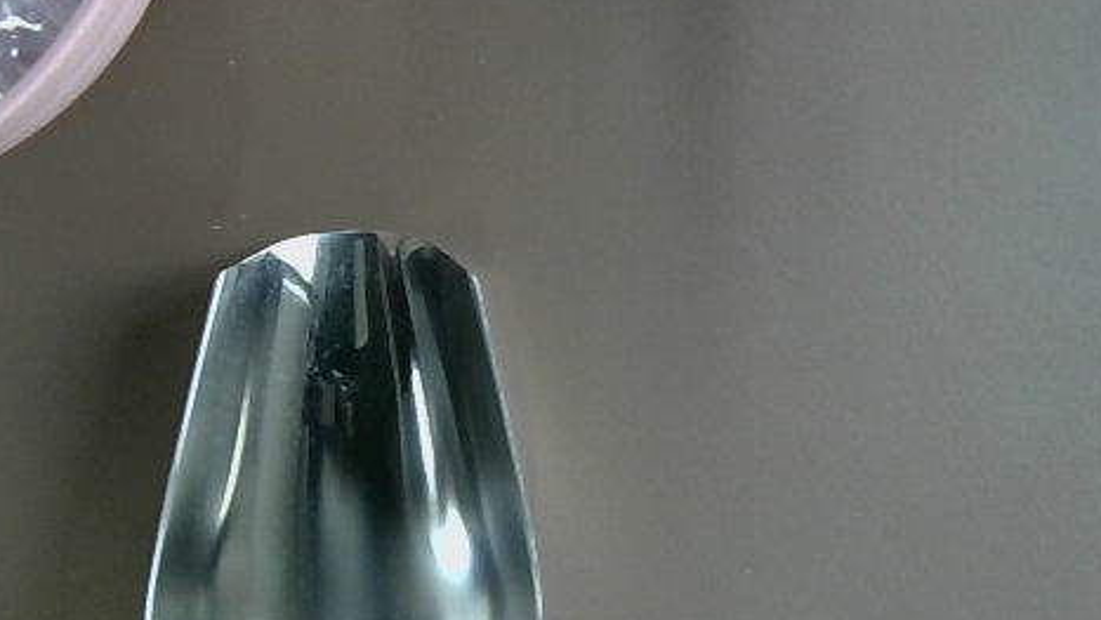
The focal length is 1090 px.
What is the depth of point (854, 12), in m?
0.305
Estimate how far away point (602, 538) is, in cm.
30.4
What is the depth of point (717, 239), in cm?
30.4
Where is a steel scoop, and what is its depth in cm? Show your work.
Position in the image: (343, 592)
Endpoints: (163, 516), (526, 516)
Apparent size = 526 - 163 = 363 px
Real size: about 9.1 cm
Distance = focal length * real size / apparent size = 1090 * 9.1 / 363 = 27.3 cm
